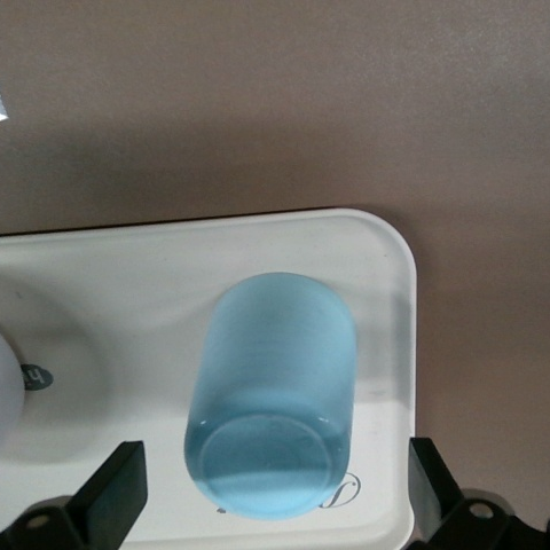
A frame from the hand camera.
Distance from the claw tips to the light blue cup is estimated at 35 millimetres.
